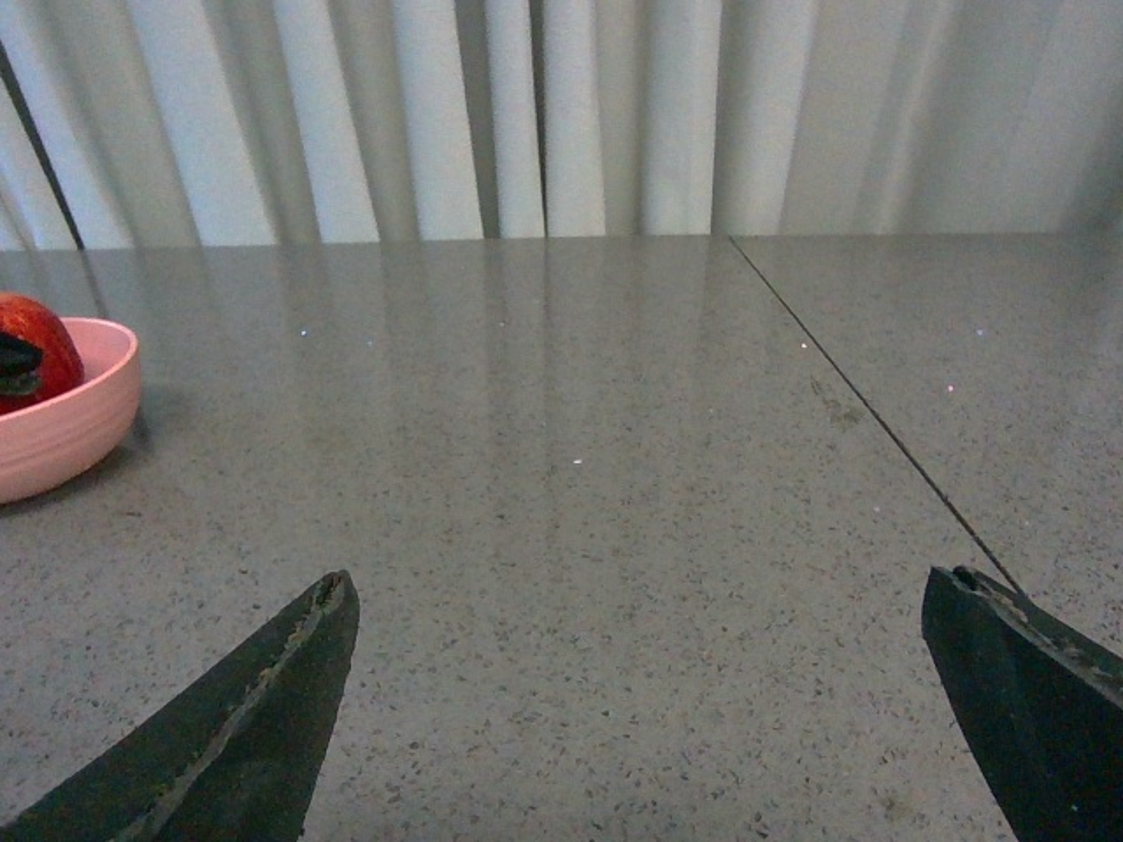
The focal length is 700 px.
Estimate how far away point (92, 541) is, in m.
0.30
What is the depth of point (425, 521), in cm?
30.8
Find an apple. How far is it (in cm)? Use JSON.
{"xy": [41, 363], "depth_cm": 31.2}
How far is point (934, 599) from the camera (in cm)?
9.7
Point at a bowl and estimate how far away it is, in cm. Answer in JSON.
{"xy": [53, 439], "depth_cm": 29.5}
